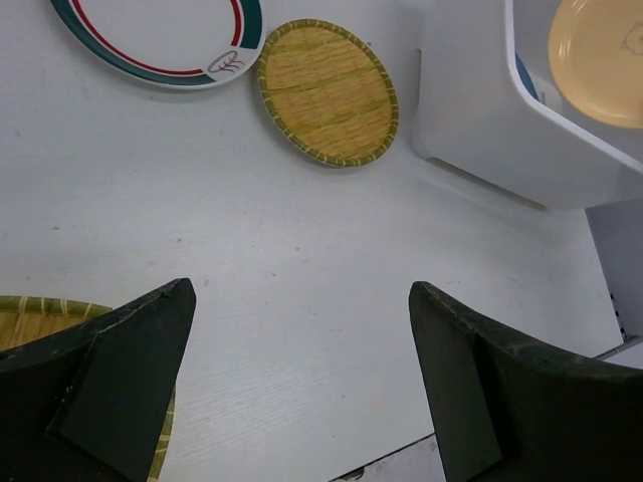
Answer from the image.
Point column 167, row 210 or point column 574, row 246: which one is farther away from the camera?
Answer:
point column 574, row 246
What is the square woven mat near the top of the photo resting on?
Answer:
The mat is round; it's on a white surface.
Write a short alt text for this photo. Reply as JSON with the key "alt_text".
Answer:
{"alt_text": "Two black gripper fingers above a white surface with round woven mats, a plate with a green and red rim, and a white bin holding a light orange plate"}
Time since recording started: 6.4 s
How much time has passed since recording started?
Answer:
6.4 s
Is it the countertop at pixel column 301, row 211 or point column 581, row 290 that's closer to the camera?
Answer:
the countertop at pixel column 301, row 211
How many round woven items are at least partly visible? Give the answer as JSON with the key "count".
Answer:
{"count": 2}
